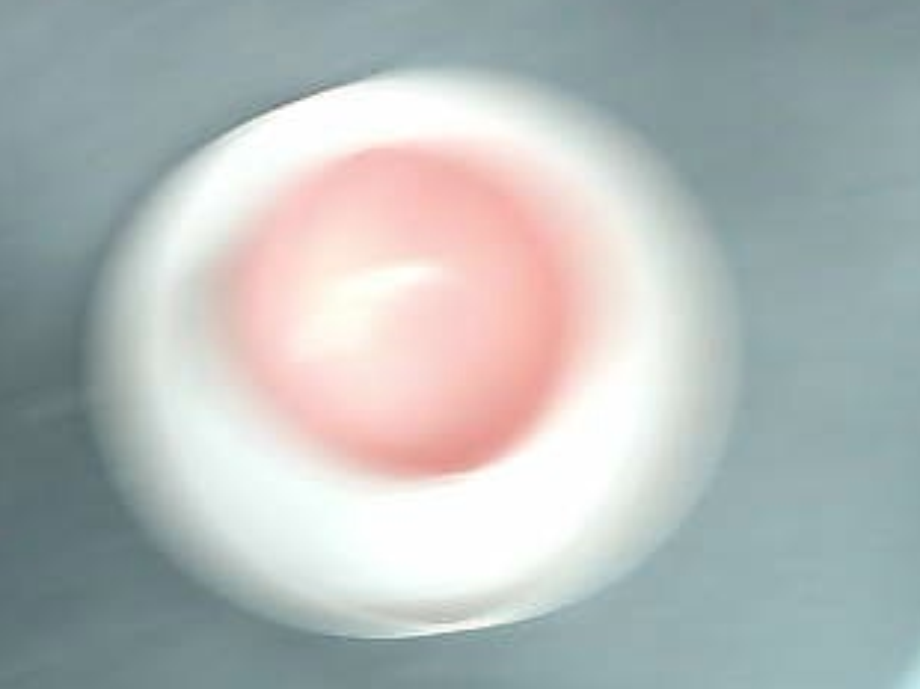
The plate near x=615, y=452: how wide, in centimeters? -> Approximately 23.0 centimeters.
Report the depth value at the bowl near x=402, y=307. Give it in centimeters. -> Roughly 48.2 centimeters from the viewpoint.
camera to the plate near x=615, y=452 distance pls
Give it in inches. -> Approximately 18.7 inches.
